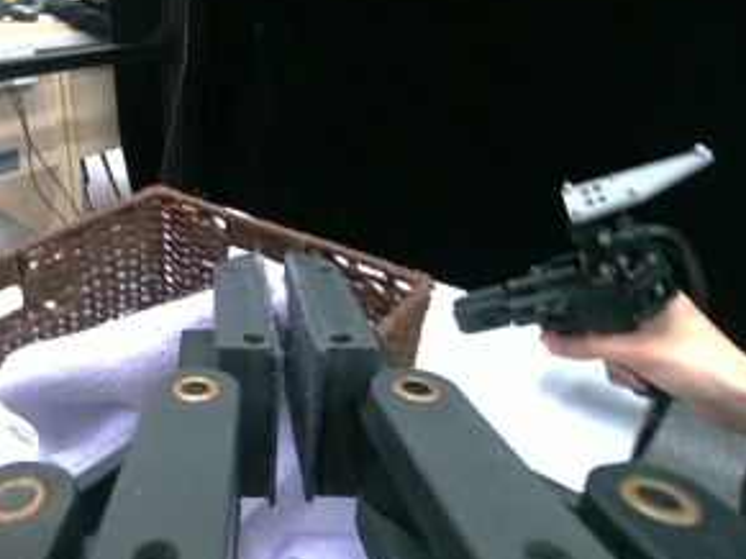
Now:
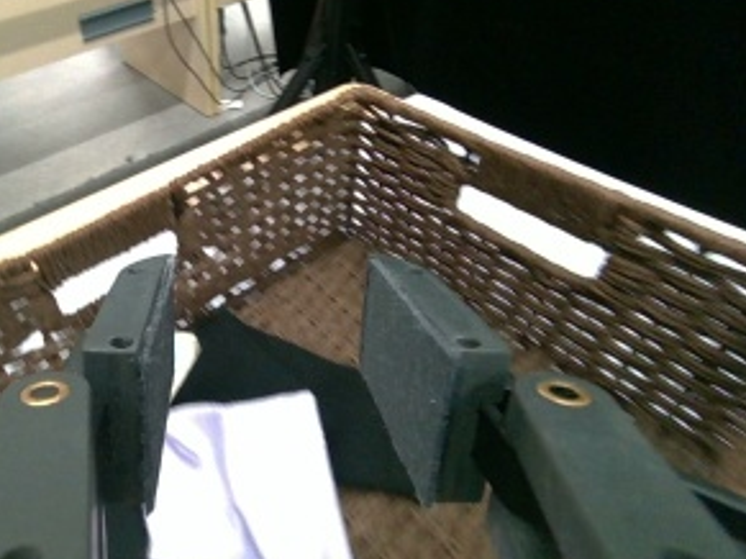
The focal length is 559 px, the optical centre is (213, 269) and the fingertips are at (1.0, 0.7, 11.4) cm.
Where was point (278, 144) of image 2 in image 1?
[98, 225]
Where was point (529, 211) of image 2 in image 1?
[265, 256]
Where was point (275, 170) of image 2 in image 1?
[97, 244]
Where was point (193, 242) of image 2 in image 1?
[35, 296]
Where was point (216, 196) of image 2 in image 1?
[52, 261]
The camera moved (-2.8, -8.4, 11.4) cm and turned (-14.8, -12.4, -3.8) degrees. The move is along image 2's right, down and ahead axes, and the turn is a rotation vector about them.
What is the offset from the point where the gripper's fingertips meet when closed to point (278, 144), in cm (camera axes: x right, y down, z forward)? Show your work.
In image 1: (98, 225)
Lens distortion: small
Corrected for the turn = (98, 225) rotated by (14.8, 12.4, 3.8) degrees = (226, 71)
Shift in y = 71 - 144 = -73 px
Pixels from centre = 71 - 269 = -198 px
Depth = (focal length * move down - pixels from centre * move ahead) / shift = (559 * (-8.4) - (-198) * 11.4) / (-73) = (-4695.6 - (-2257.2)) / (-73) = -2438.4 / (-73) = 33.4 cm
Right of the camera = (x - centre x) * depth / focal length = (278 - 213) * 33.4 / 559 = 3.9 cm
Down from the camera = (y - centre y) * depth / focal length = (144 - 269) * 33.4 / 559 = -7.5 cm
From the fingertips = (right, down, depth) - fingertips = (3.9, -7.5, 33.4) - (1.0, 0.7, 11.4) = (2.9, -8.2, 22.0) cm
Between the fingers? no
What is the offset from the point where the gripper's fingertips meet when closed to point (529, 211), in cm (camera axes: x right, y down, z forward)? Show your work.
In image 1: (265, 256)
Lens distortion: small
Corrected for the turn = (265, 256) rotated by (14.8, 12.4, 3.8) degrees = (403, 111)
Shift in x = 403 - 529 = -126 px
Pixels from centre = 403 - 213 = 190 px
Depth = (focal length * move right - pixels from centre * move ahead) / shift = (559 * (-2.8) - 190 * 11.4) / (-126) = (-1565.2 - 2166) / (-126) = -3731.2 / (-126) = 29.6 cm
Right of the camera = (x - centre x) * depth / focal length = (529 - 213) * 29.6 / 559 = 16.7 cm
Down from the camera = (y - centre y) * depth / focal length = (211 - 269) * 29.6 / 559 = -3.1 cm
From the fingertips = (right, down, depth) - fingertips = (16.7, -3.1, 29.6) - (1.0, 0.7, 11.4) = (15.7, -3.8, 18.2) cm
Between the fingers? no
